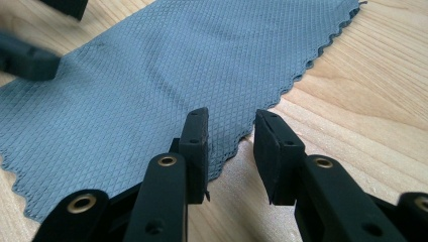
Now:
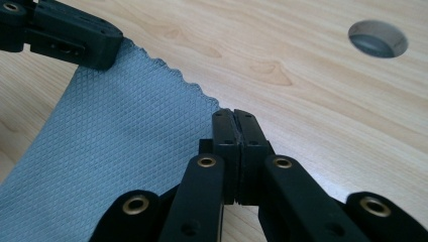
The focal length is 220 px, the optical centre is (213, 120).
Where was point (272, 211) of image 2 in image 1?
on the gripper
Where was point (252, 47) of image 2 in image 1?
out of view
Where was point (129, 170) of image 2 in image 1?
out of view
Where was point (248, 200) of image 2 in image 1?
on the gripper
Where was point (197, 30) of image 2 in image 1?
out of view
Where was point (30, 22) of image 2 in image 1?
out of view
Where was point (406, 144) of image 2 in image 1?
out of view
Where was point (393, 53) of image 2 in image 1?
out of view
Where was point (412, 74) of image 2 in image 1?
out of view
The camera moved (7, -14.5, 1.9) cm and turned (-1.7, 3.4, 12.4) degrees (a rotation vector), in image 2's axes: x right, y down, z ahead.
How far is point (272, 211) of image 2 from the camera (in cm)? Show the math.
Match in image 1: it moves with the camera, so can't triangulate
Estimated depth: about 6.8 cm
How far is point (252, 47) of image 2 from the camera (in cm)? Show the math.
Match in image 1: out of view, so can't triangulate
Estimated depth: about 20.4 cm
